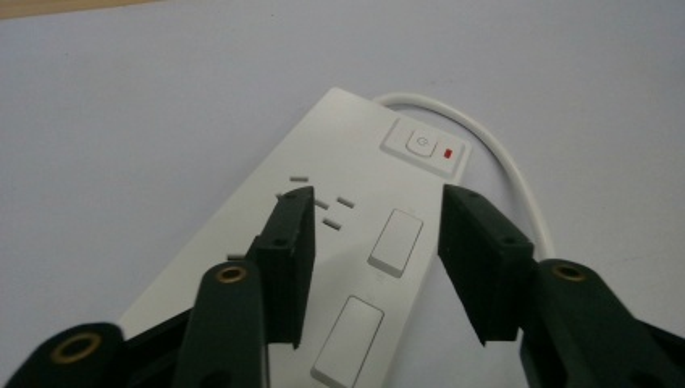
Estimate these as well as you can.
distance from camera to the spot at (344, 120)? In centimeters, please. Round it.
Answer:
18 centimeters
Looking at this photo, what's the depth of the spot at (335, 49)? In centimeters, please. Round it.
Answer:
27 centimeters
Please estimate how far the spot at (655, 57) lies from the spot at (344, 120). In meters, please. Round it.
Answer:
0.33 meters
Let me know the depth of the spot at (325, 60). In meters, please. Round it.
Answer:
0.26 meters
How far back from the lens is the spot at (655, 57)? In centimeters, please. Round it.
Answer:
32 centimeters
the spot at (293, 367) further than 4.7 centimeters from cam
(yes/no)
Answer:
Yes
